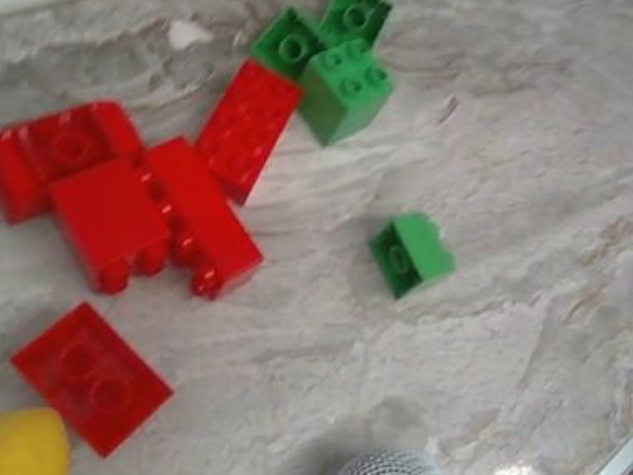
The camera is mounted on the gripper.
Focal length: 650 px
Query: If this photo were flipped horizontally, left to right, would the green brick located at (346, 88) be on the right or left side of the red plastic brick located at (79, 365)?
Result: Left
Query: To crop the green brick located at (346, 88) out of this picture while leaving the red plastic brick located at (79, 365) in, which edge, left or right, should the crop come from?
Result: Right
